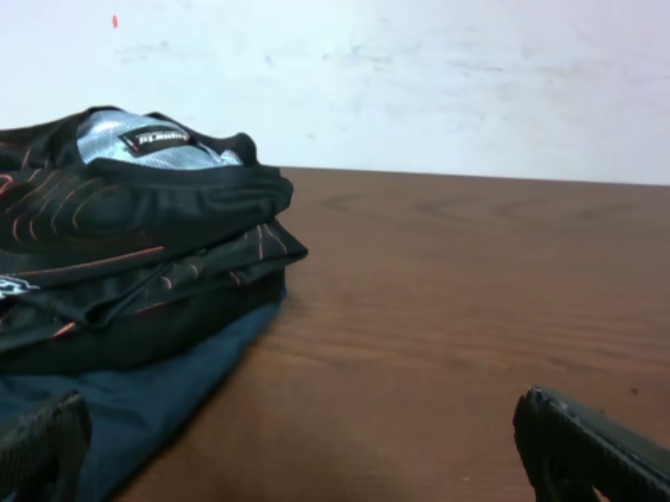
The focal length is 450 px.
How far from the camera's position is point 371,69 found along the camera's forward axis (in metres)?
0.548

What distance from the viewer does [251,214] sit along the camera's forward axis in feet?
0.924

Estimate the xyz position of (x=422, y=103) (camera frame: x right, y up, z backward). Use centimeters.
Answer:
(10.8, 18.4, -57.5)

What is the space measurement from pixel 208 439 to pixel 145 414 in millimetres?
50

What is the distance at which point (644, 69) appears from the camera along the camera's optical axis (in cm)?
57.2

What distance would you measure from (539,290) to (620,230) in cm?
19.3

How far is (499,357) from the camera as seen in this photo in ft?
1.128

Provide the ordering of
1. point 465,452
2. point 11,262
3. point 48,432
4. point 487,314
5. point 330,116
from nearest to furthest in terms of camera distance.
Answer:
point 48,432 → point 11,262 → point 465,452 → point 487,314 → point 330,116

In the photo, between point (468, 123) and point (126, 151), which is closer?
point (126, 151)

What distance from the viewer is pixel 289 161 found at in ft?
1.981

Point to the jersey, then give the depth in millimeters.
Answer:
(64, 237), 229 millimeters

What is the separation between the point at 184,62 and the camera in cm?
53.0

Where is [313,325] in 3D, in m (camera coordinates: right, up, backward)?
(-0.017, -0.058, -0.353)

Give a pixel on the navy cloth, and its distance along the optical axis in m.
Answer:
[148,391], 0.233 m

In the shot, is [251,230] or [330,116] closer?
[251,230]

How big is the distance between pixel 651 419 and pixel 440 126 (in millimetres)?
399

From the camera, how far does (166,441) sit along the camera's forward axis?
257 mm

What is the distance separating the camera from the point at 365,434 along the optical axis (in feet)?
0.905

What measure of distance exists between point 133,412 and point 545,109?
582mm
